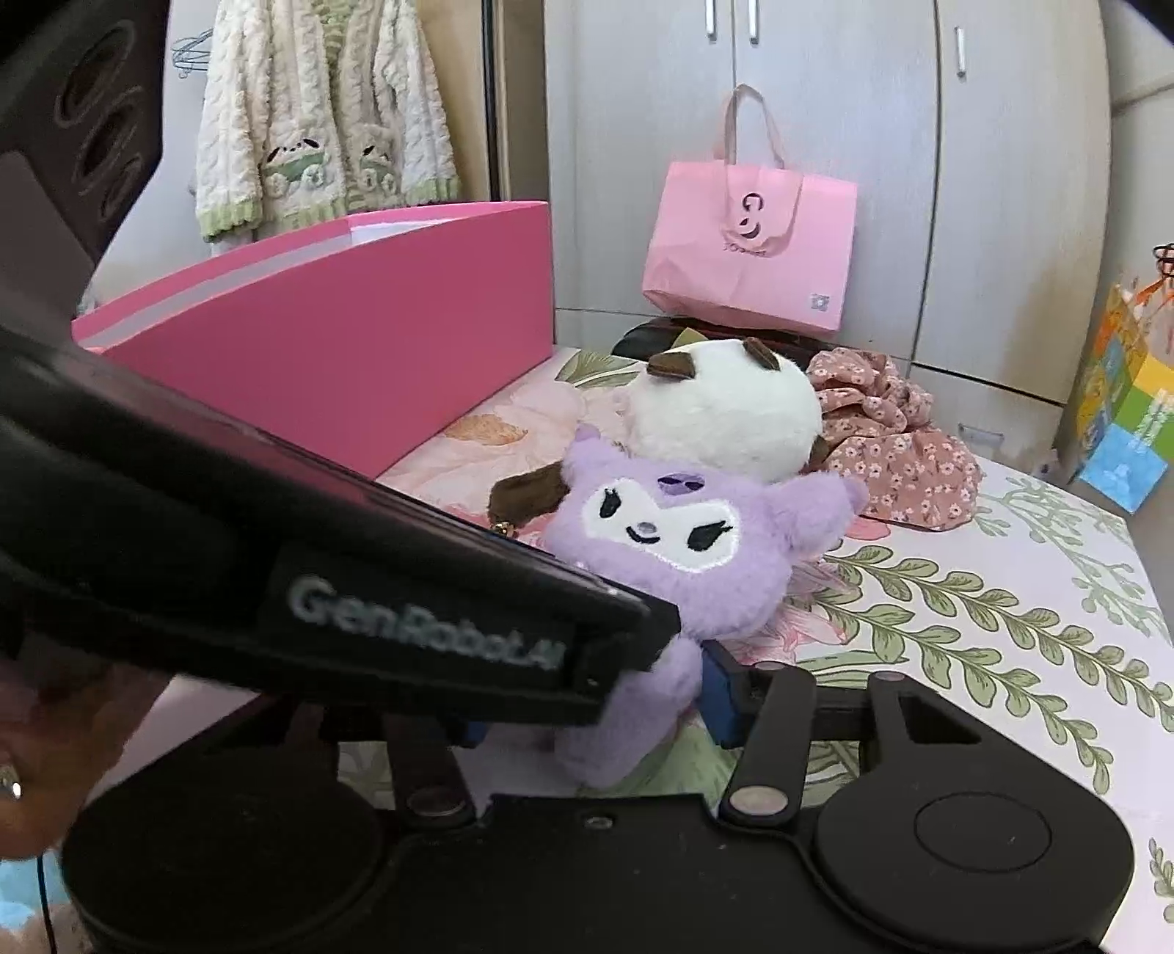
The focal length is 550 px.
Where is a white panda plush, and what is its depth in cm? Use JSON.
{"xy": [731, 405], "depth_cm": 19.4}
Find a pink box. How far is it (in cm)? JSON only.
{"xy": [352, 336], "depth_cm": 20.9}
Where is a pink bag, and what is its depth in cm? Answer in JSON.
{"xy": [752, 246], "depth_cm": 73.7}
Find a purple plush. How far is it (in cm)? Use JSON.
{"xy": [715, 544], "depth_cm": 13.6}
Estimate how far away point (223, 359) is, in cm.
15.5
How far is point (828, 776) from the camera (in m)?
0.127
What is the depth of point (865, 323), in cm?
84.0
